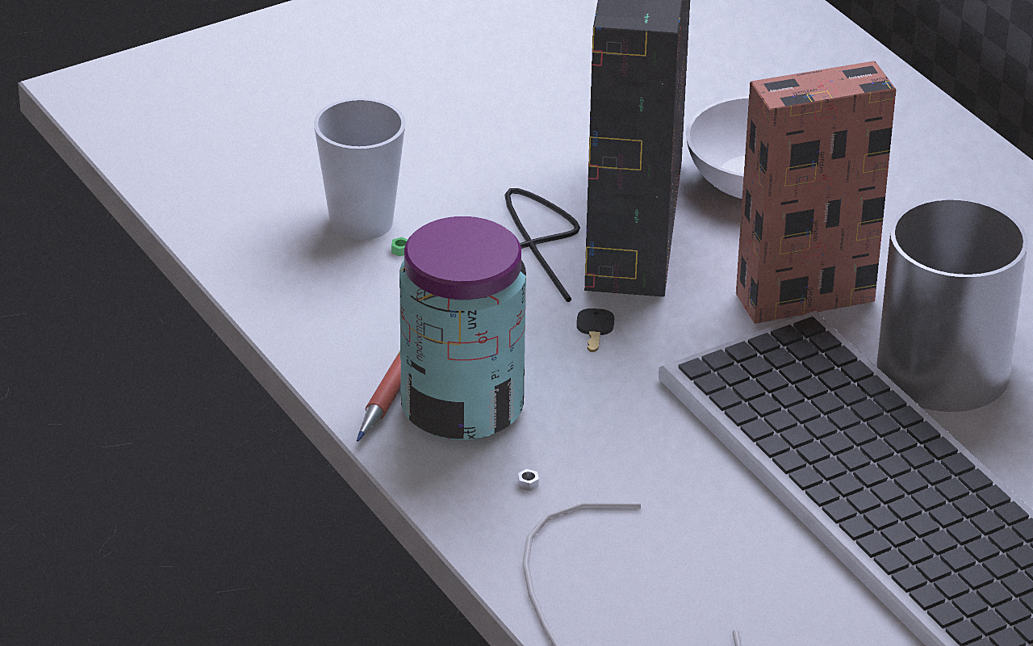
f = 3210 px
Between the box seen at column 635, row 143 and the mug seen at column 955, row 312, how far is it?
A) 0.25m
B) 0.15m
A)
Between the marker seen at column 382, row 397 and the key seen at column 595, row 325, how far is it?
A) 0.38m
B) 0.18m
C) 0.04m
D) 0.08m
B)
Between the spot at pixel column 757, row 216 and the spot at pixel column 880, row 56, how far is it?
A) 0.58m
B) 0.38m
B)
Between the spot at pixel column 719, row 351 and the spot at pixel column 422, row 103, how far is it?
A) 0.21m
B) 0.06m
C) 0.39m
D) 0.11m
C)
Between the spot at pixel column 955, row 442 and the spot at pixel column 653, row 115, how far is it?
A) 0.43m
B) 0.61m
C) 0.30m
C)
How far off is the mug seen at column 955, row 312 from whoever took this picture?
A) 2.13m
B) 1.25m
A)
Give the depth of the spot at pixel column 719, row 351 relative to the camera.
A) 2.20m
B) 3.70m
A)
